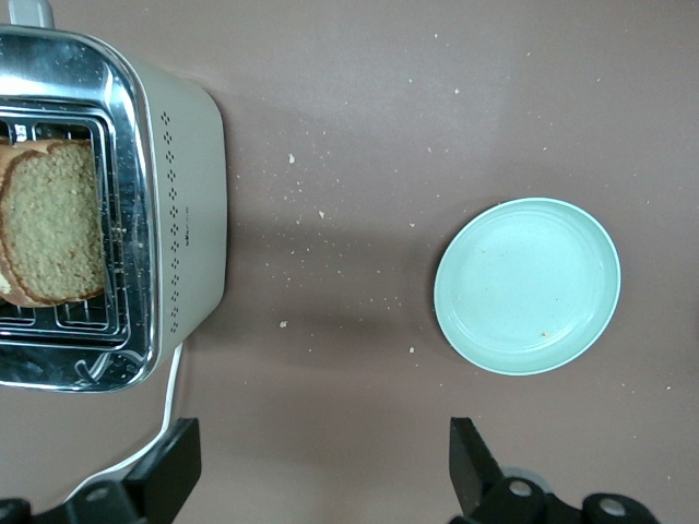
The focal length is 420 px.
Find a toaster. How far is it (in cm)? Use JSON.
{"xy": [151, 124], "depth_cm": 27.4}
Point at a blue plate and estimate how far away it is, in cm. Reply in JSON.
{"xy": [528, 286], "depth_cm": 46.7}
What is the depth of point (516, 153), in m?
0.436
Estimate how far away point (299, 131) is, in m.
0.435
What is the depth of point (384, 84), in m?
0.422
